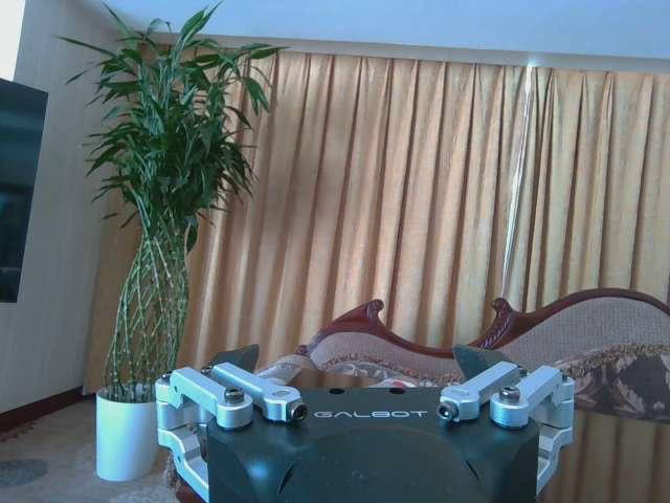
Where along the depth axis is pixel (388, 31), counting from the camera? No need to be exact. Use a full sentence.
The camera's distance to pixel (388, 31) comes out to 7 feet.

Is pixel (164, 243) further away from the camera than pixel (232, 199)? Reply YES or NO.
NO.

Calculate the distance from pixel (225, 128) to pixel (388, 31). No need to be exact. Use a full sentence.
The direct distance between pixel (225, 128) and pixel (388, 31) works out to 4 feet.

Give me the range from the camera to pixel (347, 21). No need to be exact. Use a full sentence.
Pixel (347, 21) has a depth from the camera of 7 feet.

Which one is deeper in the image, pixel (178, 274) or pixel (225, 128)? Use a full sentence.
Comparing pixel (178, 274) and pixel (225, 128), the more distant object is pixel (225, 128).

